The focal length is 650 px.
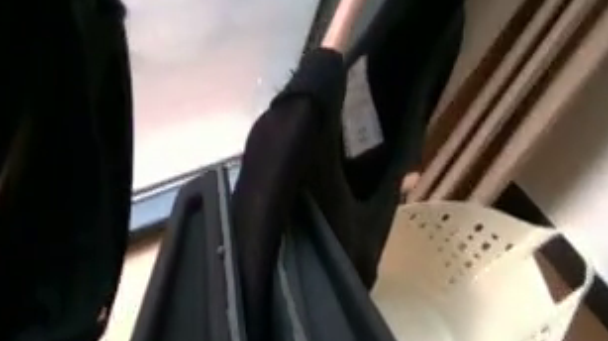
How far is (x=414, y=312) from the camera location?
1.292 m

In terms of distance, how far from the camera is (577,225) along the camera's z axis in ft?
4.826

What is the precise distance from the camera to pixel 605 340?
63.26 inches

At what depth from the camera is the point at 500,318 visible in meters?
1.227

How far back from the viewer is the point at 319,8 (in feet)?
3.614

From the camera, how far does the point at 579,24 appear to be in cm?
112.7

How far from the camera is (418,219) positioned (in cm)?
130.6

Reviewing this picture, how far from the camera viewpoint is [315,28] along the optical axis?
45.13 inches
